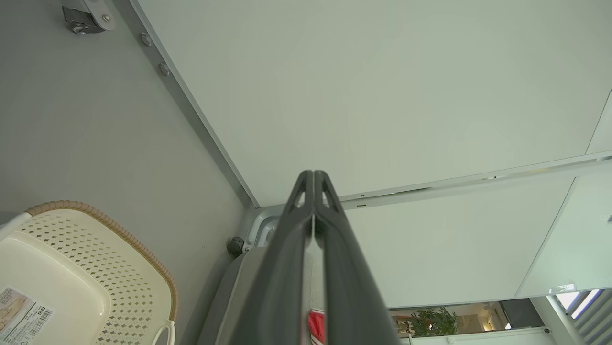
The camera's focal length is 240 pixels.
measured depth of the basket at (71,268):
35 centimeters
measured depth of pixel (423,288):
122 centimeters
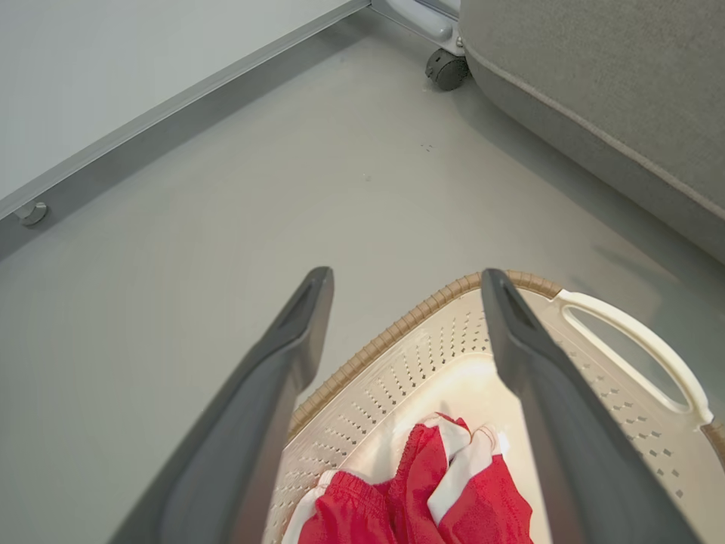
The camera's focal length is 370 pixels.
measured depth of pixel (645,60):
27 centimeters
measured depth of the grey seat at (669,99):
27 centimeters
